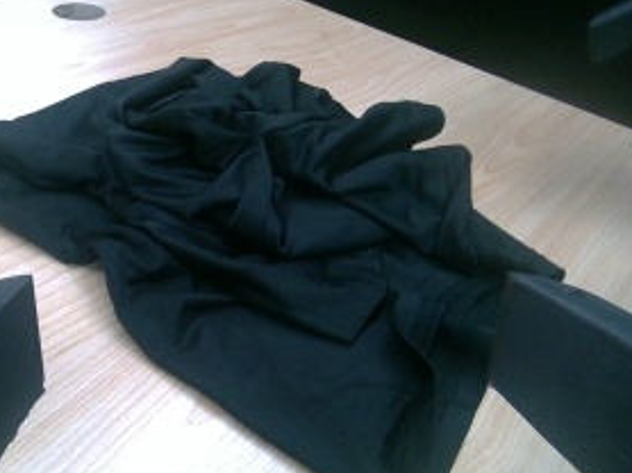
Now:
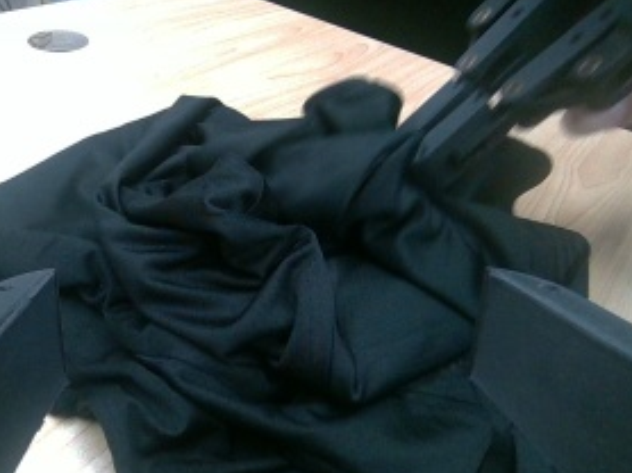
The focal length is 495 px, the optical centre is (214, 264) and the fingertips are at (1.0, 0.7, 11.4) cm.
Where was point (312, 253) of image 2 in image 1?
[260, 152]
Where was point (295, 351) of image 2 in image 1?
[240, 214]
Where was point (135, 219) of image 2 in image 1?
[133, 127]
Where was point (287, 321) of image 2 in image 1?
[236, 195]
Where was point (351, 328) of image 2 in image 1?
[287, 213]
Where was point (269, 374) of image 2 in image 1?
[225, 239]
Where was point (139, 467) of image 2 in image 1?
[125, 290]
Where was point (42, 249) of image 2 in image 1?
[60, 153]
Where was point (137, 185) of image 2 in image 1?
[140, 111]
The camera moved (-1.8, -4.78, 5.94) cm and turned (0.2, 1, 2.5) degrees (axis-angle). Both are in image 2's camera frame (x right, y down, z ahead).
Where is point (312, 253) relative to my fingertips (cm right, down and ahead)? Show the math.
Same point in image 1: (260, 152)
Lens distortion: small
Without the rotation = (260, 152) rotated by (-0.2, -1, -2.5) degrees = (246, 152)
Shift in y = 152 − 253 = -101 px
Pixels from centre = 152 − 264 = -112 px
Depth = (focal length × move down − pixels from centre × move ahead) / shift = (495 × (-4.78) − (-112) × 5.94) / (-101) = (-2366.1 − (-665.28)) / (-101) = -1700.82 / (-101) = 16.8 cm
Right of the camera = (x − centre x) × depth / focal length = (312 − 214) × 16.8 / 495 = 3.3 cm
Down from the camera = (y − centre y) × depth / focal length = (253 − 264) × 16.8 / 495 = -0.4 cm
Offset = (right, down, depth) − fingertips = (3.3, -0.4, 16.8) − (1.0, 0.7, 11.4) = (2.3, -1.1, 5.4) cm
Between the fingers? no
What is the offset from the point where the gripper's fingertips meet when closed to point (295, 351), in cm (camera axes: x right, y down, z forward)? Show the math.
Same point in image 1: (240, 214)
Lens distortion: small
Without the rotation = (240, 214) rotated by (-0.2, -1, -2.5) degrees = (229, 215)
Shift in y = 215 − 351 = -136 px
Pixels from centre = 215 − 264 = -49 px
Depth = (focal length × move down − pixels from centre × move ahead) / shift = (495 × (-4.78) − (-49) × 5.94) / (-136) = (-2366.1 − (-291.06)) / (-136) = -2075.04 / (-136) = 15.3 cm
Right of the camera = (x − centre x) × depth / focal length = (295 − 214) × 15.3 / 495 = 2.5 cm
Down from the camera = (y − centre y) × depth / focal length = (351 − 264) × 15.3 / 495 = 2.7 cm
Offset = (right, down, depth) − fingertips = (2.5, 2.7, 15.3) − (1.0, 0.7, 11.4) = (1.5, 2.0, 3.9) cm
Between the fingers? no
